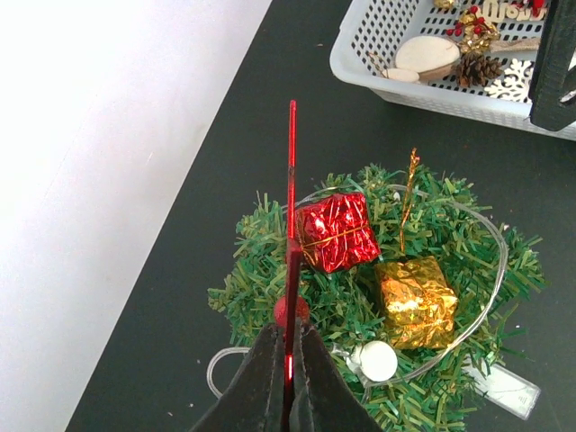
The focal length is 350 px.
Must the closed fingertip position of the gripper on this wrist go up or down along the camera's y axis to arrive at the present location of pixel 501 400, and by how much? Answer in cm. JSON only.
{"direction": "down", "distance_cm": 14.2}

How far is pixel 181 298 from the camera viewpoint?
553 mm

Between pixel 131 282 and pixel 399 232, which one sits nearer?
pixel 399 232

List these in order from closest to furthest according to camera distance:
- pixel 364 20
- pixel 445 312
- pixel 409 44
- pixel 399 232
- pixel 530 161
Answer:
pixel 445 312, pixel 399 232, pixel 530 161, pixel 364 20, pixel 409 44

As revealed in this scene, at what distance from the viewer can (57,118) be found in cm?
42.9

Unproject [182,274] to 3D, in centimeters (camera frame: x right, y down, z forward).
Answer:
(-17.0, 8.9, 56.4)

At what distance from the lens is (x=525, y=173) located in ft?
1.269

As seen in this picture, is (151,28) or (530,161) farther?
(151,28)

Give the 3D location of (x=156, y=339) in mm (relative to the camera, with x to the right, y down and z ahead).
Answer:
(-210, 190, 555)

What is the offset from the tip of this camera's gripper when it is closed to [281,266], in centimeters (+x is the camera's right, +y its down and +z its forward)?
(-0.5, -0.7, 10.0)

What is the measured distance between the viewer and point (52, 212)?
46.2 centimetres

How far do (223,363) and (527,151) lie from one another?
18.17 inches

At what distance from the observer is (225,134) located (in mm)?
600

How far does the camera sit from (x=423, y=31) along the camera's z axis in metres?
0.483

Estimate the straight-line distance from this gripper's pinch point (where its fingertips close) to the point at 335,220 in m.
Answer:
0.088

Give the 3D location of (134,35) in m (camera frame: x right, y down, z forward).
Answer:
(-0.207, -0.245, 0.469)

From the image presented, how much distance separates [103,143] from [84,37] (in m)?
0.131

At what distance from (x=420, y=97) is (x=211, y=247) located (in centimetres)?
35.9

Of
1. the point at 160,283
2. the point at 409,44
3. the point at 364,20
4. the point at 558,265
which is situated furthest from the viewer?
the point at 160,283

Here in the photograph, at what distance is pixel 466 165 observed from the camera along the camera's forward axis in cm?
41.6

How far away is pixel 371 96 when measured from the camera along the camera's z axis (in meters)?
0.495

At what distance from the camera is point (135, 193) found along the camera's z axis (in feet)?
1.808

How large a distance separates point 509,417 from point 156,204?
1.790 ft

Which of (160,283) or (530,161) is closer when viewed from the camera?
(530,161)

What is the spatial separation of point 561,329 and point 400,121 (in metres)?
0.292

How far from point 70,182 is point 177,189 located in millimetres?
176

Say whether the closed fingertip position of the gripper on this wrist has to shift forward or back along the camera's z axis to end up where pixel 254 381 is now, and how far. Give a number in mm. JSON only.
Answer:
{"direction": "back", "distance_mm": 34}
